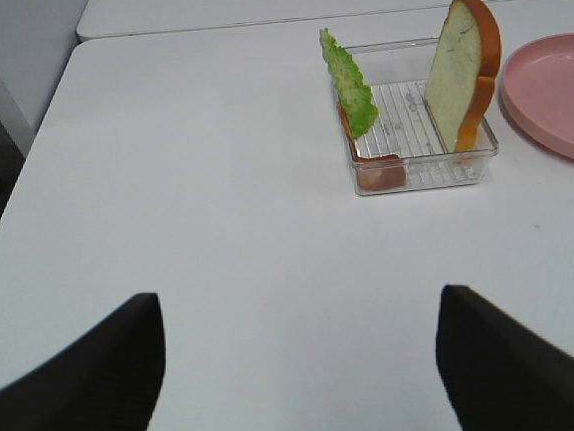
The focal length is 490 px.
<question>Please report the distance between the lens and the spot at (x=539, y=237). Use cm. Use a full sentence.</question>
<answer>The spot at (x=539, y=237) has a depth from the camera of 42.9 centimeters.</answer>
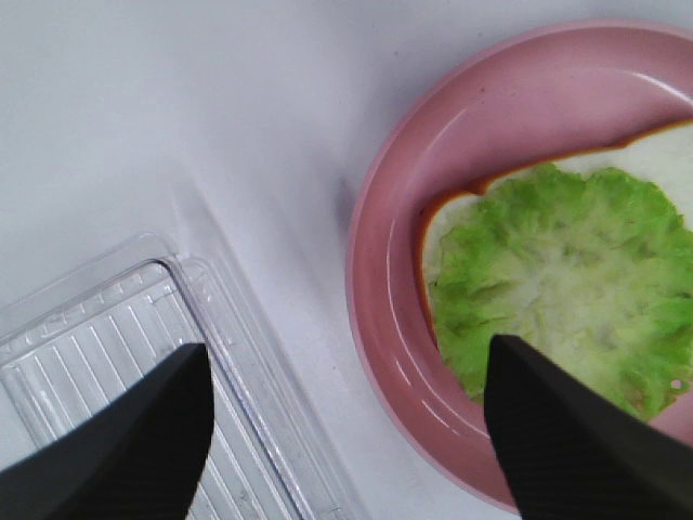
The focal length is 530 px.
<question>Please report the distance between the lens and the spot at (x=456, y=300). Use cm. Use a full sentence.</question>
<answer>The spot at (x=456, y=300) has a depth from the camera of 23.0 centimeters.</answer>
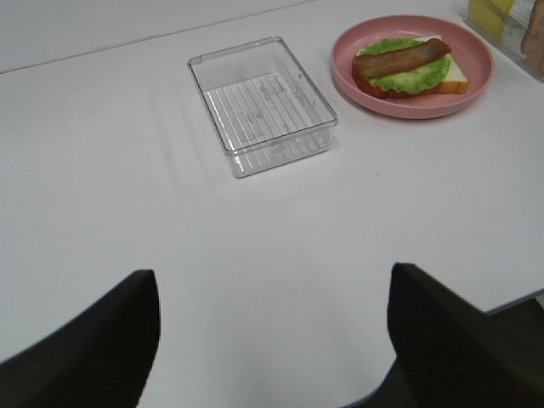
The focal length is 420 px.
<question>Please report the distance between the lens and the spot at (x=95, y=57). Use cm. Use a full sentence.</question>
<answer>The spot at (x=95, y=57) has a depth from the camera of 65.1 centimeters.</answer>
